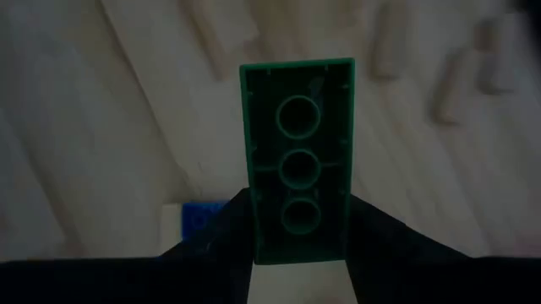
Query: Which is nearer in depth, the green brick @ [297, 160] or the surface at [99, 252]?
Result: The green brick @ [297, 160].
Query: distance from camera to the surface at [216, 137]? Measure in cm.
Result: ~28.0cm.
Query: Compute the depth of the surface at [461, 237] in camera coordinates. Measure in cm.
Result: ~27.6cm.
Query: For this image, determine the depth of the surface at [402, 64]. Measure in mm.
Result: ~277mm.
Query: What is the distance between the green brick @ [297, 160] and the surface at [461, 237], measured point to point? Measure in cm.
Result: ~27.5cm.
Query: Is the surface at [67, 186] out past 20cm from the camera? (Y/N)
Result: Y.
